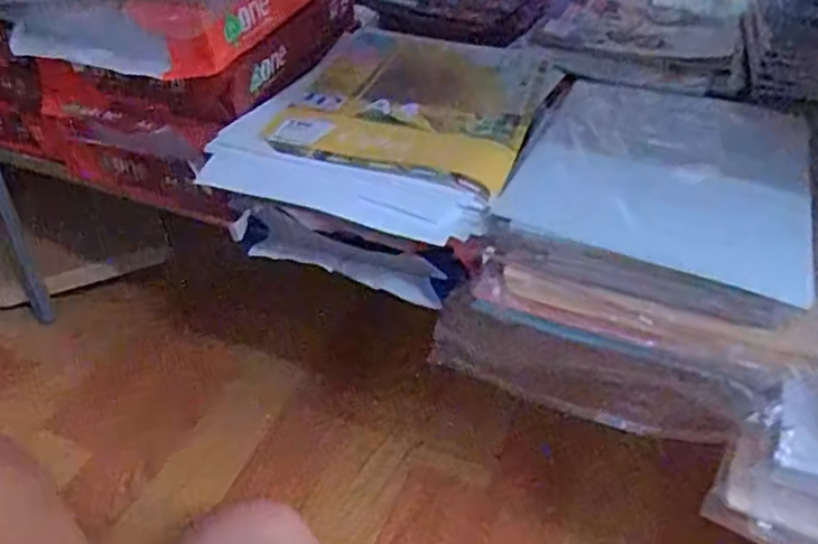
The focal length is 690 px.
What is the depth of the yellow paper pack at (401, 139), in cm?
61.2
